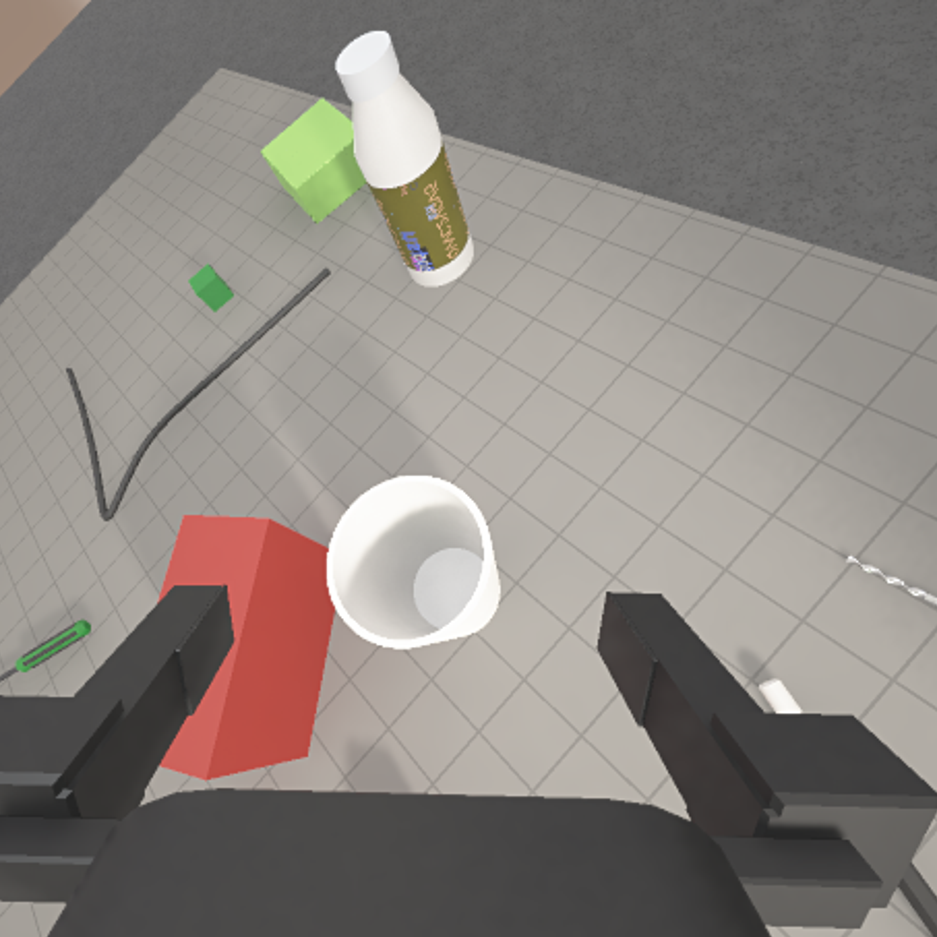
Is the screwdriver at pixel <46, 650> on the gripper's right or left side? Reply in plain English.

Left, judging by the image.

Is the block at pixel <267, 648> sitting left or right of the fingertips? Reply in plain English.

For the block at pixel <267, 648>, it's left.

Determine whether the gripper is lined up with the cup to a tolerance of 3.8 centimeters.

No

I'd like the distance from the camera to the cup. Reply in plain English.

Approximately 27.2 centimeters.

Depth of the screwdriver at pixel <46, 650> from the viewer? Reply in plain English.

About 35.2 centimeters from the camera.

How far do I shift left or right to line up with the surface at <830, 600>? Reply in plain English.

For the surface at <830, 600>: 17.9 centimeters right.

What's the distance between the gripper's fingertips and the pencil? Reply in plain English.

Approximately 21.1 centimeters.

